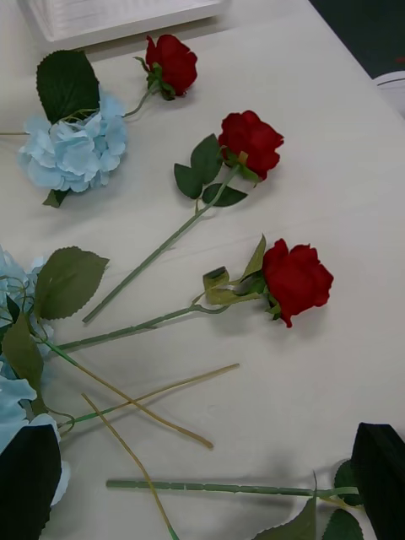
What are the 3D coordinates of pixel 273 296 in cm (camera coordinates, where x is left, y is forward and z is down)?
(-7.8, 34.3, 2.6)

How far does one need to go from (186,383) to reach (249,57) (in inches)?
21.88

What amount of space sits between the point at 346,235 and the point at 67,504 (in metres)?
0.42

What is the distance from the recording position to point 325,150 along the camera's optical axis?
472 mm

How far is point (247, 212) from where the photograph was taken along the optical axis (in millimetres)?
436

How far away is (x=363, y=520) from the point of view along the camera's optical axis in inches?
11.28

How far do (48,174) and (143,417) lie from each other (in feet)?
1.05

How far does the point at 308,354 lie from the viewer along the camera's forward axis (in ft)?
1.15

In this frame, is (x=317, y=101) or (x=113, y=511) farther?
(x=317, y=101)

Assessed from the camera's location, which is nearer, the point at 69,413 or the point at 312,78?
the point at 69,413

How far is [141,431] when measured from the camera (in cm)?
33.0

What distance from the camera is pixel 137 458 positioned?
319 millimetres

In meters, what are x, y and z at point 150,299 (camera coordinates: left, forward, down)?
(0.056, 0.392, 0.033)

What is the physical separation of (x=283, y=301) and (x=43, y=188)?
374 millimetres

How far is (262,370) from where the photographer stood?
0.35 m

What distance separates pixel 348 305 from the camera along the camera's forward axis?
1.218 feet

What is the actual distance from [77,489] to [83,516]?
23 mm

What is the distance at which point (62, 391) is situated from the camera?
35.2 cm

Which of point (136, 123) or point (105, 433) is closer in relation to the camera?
point (105, 433)

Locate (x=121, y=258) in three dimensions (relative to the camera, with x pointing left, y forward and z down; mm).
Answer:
(97, 418, -16)
